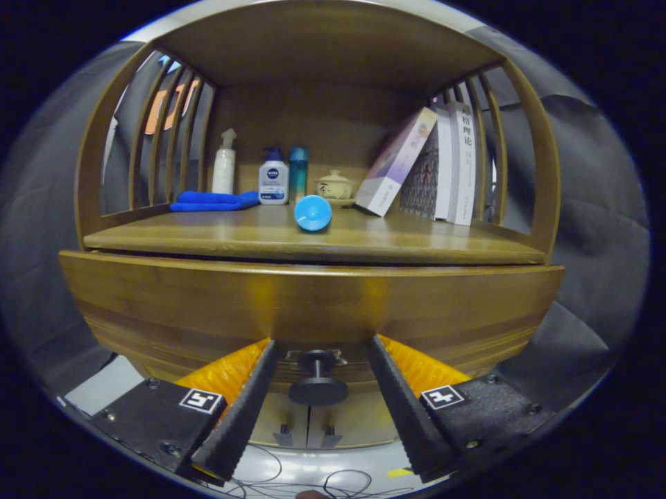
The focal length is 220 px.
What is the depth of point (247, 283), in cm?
12.7
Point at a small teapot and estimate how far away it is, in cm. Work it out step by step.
Position in the image: (332, 186)
Opposite edges: (316, 184), (352, 184)
Span in pixels = 352 - 316 = 36 px
True span ≈ 6.7 cm
Depth = focal length * true span / span in pixels = 220 * 6.7 / 36 = 40.9 cm
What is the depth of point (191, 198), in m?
0.329
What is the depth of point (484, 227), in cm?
28.8
